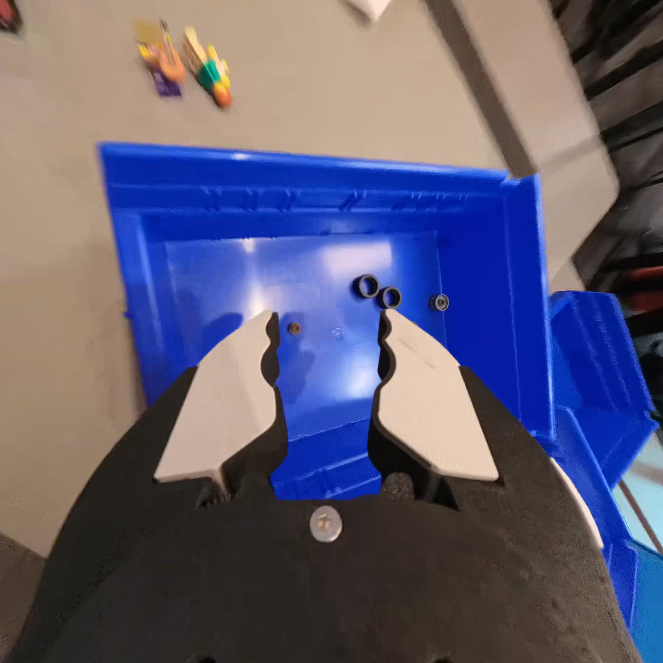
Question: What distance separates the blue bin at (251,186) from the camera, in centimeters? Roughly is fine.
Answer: About 16 cm

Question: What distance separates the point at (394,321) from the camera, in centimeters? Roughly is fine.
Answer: About 12 cm

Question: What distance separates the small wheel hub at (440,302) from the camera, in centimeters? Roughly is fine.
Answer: About 30 cm

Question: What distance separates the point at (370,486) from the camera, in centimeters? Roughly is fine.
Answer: About 19 cm

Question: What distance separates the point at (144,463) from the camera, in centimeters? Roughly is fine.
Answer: About 6 cm

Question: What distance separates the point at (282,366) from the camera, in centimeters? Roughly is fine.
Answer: About 25 cm

